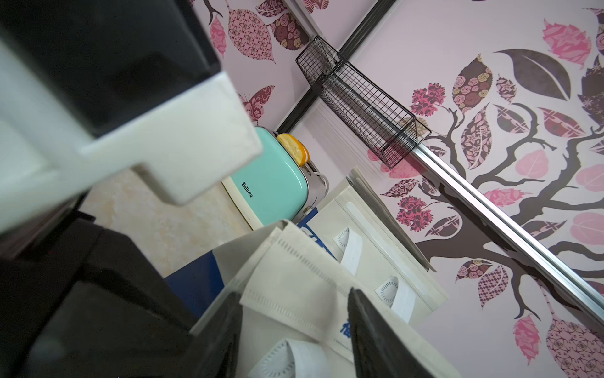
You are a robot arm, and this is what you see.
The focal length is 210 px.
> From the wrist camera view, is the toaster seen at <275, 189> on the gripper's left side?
Yes.
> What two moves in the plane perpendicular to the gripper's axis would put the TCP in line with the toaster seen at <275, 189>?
1.9 in to the left / 6.2 in down.
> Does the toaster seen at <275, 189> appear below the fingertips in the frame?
No.
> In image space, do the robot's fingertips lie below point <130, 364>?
No.
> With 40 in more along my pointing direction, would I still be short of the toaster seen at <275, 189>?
No.
